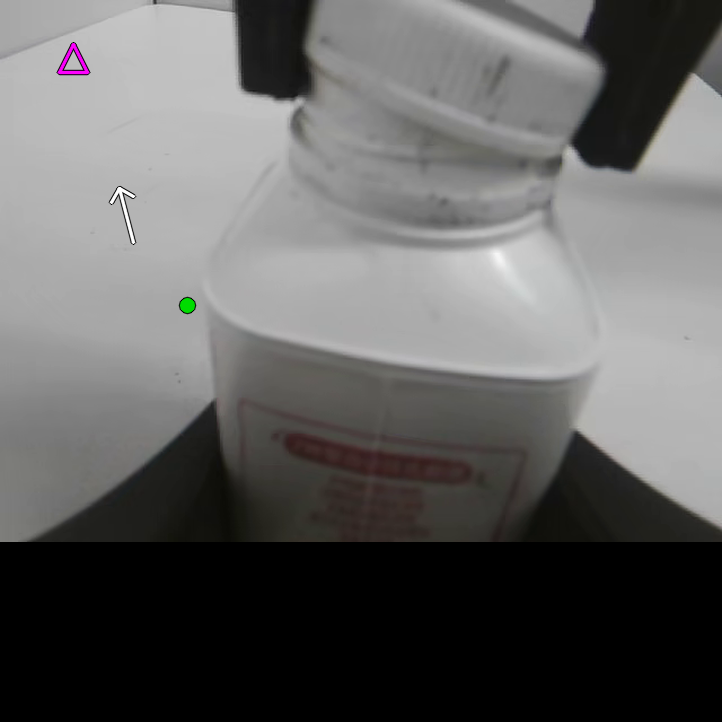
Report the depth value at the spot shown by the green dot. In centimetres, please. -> The depth of the spot shown by the green dot is 22.2 centimeters.
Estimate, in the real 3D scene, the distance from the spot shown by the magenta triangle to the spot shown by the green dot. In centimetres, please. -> The direct distance between the spot shown by the magenta triangle and the spot shown by the green dot works out to 35.5 centimeters.
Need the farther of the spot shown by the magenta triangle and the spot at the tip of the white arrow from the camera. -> Of the pair the spot shown by the magenta triangle and the spot at the tip of the white arrow, the one farther out is the spot shown by the magenta triangle.
